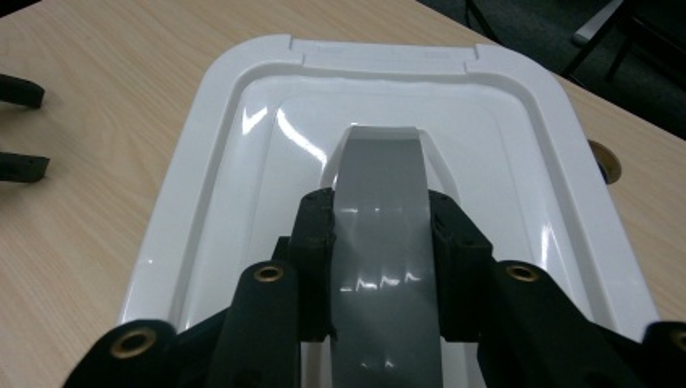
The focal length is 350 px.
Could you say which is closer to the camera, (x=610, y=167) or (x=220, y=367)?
(x=220, y=367)

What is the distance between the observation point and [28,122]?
307mm

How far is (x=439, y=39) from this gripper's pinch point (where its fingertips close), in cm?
33.9

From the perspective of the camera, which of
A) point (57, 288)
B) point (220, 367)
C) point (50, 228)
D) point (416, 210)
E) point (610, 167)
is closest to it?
point (220, 367)

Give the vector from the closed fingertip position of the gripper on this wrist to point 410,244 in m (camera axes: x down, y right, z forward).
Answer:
(0.006, 0.008, -0.026)

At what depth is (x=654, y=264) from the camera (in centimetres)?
26.8

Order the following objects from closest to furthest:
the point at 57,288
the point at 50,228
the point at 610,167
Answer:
the point at 57,288 → the point at 50,228 → the point at 610,167

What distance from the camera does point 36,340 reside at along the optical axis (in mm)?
223

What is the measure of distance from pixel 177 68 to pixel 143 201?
14.9 centimetres

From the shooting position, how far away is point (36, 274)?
0.798 feet

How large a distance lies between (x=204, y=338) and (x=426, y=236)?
5.4cm

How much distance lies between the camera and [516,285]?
68mm

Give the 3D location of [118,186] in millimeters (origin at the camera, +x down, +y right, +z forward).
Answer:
(-5, -179, 280)

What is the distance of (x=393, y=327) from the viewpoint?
0.079 meters

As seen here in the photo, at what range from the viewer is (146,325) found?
6.1 centimetres

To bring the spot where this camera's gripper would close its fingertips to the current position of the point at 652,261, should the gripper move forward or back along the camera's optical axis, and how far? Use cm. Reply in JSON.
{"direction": "forward", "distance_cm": 15.7}

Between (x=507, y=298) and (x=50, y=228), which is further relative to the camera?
(x=50, y=228)

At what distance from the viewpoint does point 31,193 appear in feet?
0.897

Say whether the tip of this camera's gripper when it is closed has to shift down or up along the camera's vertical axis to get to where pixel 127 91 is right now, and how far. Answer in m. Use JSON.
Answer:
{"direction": "up", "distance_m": 0.103}

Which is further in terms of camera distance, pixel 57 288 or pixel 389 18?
pixel 389 18

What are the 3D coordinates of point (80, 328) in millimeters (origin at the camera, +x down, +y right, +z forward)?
(88, -171, 227)

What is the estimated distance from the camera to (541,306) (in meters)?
0.062

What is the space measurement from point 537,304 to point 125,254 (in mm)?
272

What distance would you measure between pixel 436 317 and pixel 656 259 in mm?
293

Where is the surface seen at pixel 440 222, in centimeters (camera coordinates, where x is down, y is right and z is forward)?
(0.7, 2.4, 8.7)

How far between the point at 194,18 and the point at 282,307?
41.7 cm

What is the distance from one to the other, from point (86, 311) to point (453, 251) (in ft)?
0.848
